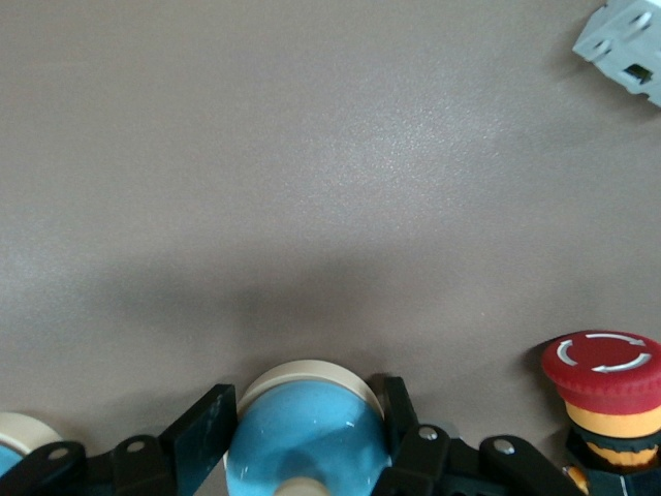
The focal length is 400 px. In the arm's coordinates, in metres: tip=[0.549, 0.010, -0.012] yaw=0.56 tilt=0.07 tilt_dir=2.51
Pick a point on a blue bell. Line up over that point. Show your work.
Blue bell: pixel (306, 439)
Spot straight below the gripper: (306, 395)
Error right in the picture ~ 0.005 m
Error up in the picture ~ 0.005 m, ignoring height (the point only appears below the landing spot because of the viewpoint)
Picture right, in the arm's axes = (cos(yaw), sin(yaw)) = (cos(0.56), sin(0.56)) = (0.847, 0.531)
Picture up, in the arm's axes = (-sin(yaw), cos(yaw)) = (-0.531, 0.847)
Move = error right * picture right + error up * picture up = 0.005 * (0.847, 0.531) + 0.005 * (-0.531, 0.847) = (0.002, 0.007) m
New position = tip + move = (0.549, 0.010) + (0.002, 0.007) = (0.551, 0.017) m
Length of the move = sqrt(0.002**2 + 0.007**2) = 0.007 m
Lined up already (within 0.02 m)? 0.007 < 0.02, so yes
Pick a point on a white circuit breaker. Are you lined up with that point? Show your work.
White circuit breaker: pixel (624, 47)
Spot straight below the gripper: (306, 395)
Error right in the picture ~ 0.110 m
Error up in the picture ~ 0.127 m
Picture right, in the arm's axes = (cos(yaw), sin(yaw)) = (cos(0.56), sin(0.56)) = (0.847, 0.531)
Picture up, in the arm's axes = (-sin(yaw), cos(yaw)) = (-0.531, 0.847)
Move = error right * picture right + error up * picture up = 0.110 * (0.847, 0.531) + 0.127 * (-0.531, 0.847) = (0.026, 0.166) m
New position = tip + move = (0.549, 0.010) + (0.026, 0.166) = (0.575, 0.176) m
Length of the move = sqrt(0.026**2 + 0.166**2) = 0.168 m
Lined up (within 0.02 m)? 0.168 >= 0.02, so no
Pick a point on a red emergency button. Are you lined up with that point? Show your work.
Red emergency button: pixel (601, 377)
Spot straight below the gripper: (306, 395)
Error right in the picture ~ 0.097 m
Error up in the picture ~ 0.019 m
Picture right, in the arm's axes = (cos(yaw), sin(yaw)) = (cos(0.56), sin(0.56)) = (0.847, 0.531)
Picture up, in the arm's axes = (-sin(yaw), cos(yaw)) = (-0.531, 0.847)
Move = error right * picture right + error up * picture up = 0.097 * (0.847, 0.531) + 0.019 * (-0.531, 0.847) = (0.072, 0.068) m
New position = tip + move = (0.549, 0.010) + (0.072, 0.068) = (0.621, 0.078) m
Length of the move = sqrt(0.072**2 + 0.068**2) = 0.099 m
Lined up (within 0.02 m)? 0.099 >= 0.02, so no
